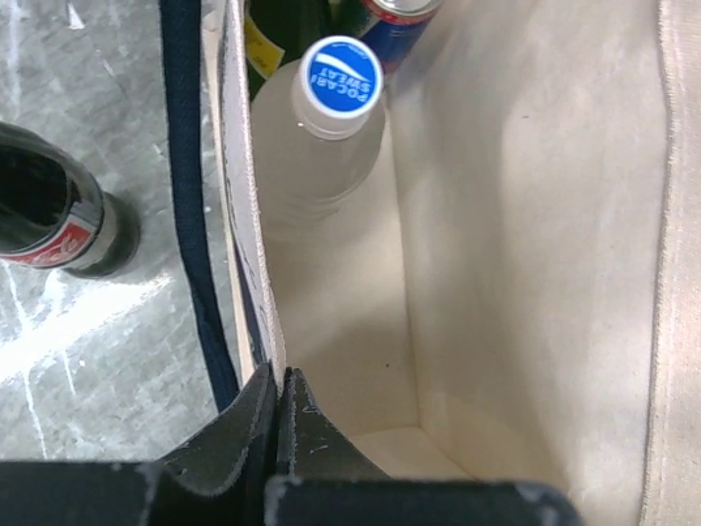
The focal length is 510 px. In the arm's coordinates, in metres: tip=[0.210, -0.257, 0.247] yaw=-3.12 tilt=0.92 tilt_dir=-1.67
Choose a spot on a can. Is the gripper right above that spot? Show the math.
Can: pixel (389, 25)
Going straight down, the gripper lands at: (247, 348)
Error right in the image ~ 0.065 m
Error up in the image ~ 0.174 m
Image right, in the arm's axes = (cos(yaw), sin(yaw)) = (cos(-3.12), sin(-3.12)) = (-1.000, -0.022)
Image up, in the arm's axes = (-sin(yaw), cos(yaw)) = (0.022, -1.000)
Move = error right * image right + error up * image up = 0.065 * (-1.000, -0.022) + 0.174 * (0.022, -1.000) = (-0.061, -0.175) m
Target = tip + move = (0.210, -0.257) + (-0.061, -0.175) = (0.149, -0.432) m
Distance to move = sqrt((-0.061)**2 + (-0.175)**2) = 0.185 m
Lined up (within 0.02 m)? 0.185 >= 0.02, so no
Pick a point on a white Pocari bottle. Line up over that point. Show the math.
White Pocari bottle: pixel (320, 111)
Going straight down, the gripper lands at: (247, 348)
Error right in the image ~ 0.014 m
Error up in the image ~ 0.090 m
Image right, in the arm's axes = (cos(yaw), sin(yaw)) = (cos(-3.12), sin(-3.12)) = (-1.000, -0.022)
Image up, in the arm's axes = (-sin(yaw), cos(yaw)) = (0.022, -1.000)
Move = error right * image right + error up * image up = 0.014 * (-1.000, -0.022) + 0.090 * (0.022, -1.000) = (-0.012, -0.090) m
Target = tip + move = (0.210, -0.257) + (-0.012, -0.090) = (0.198, -0.347) m
Distance to move = sqrt((-0.012)**2 + (-0.090)**2) = 0.091 m
Lined up already (within 0.02 m)? 0.091 >= 0.02, so no
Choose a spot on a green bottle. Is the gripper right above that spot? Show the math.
Green bottle: pixel (282, 26)
Going straight down, the gripper lands at: (247, 348)
Error right in the image ~ 0.008 m
Error up in the image ~ 0.166 m
Image right, in the arm's axes = (cos(yaw), sin(yaw)) = (cos(-3.12), sin(-3.12)) = (-1.000, -0.022)
Image up, in the arm's axes = (-sin(yaw), cos(yaw)) = (0.022, -1.000)
Move = error right * image right + error up * image up = 0.008 * (-1.000, -0.022) + 0.166 * (0.022, -1.000) = (-0.004, -0.166) m
Target = tip + move = (0.210, -0.257) + (-0.004, -0.166) = (0.206, -0.423) m
Distance to move = sqrt((-0.004)**2 + (-0.166)**2) = 0.166 m
Lined up (within 0.02 m)? 0.166 >= 0.02, so no
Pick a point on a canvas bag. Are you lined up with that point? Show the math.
Canvas bag: pixel (499, 313)
Going straight down, the gripper lands at: (247, 348)
Error right in the image ~ 0.127 m
Error up in the image ~ 0.024 m
Image right, in the arm's axes = (cos(yaw), sin(yaw)) = (cos(-3.12), sin(-3.12)) = (-1.000, -0.022)
Image up, in the arm's axes = (-sin(yaw), cos(yaw)) = (0.022, -1.000)
Move = error right * image right + error up * image up = 0.127 * (-1.000, -0.022) + 0.024 * (0.022, -1.000) = (-0.126, -0.027) m
Target = tip + move = (0.210, -0.257) + (-0.126, -0.027) = (0.084, -0.284) m
Distance to move = sqrt((-0.126)**2 + (-0.027)**2) = 0.129 m
Lined up (within 0.02 m)? 0.129 >= 0.02, so no
